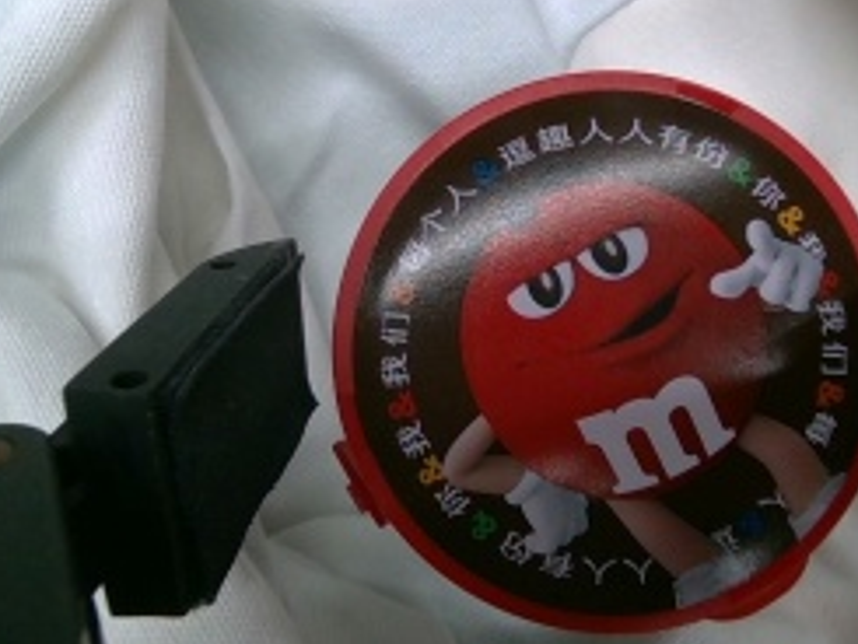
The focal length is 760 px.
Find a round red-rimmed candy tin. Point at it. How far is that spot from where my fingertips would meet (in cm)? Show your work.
Where the fingertips would meet: at (590, 337), depth ≈ 11.4 cm
Round red-rimmed candy tin: at (614, 313), depth ≈ 7.7 cm
Ahead = object depth − fingertip depth = 7.7 − 11.4 = -3.7 cm
Right of the fingertips ≈ -0.1 cm
Down from the fingertips ≈ -0.5 cm
Straight-line distance = √(ahead² + right² + down²) = √((-3.7)² + (-0.1)² + (-0.5)²) = 3.7 cm
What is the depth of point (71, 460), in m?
0.068
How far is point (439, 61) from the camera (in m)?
0.159
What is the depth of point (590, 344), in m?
0.077
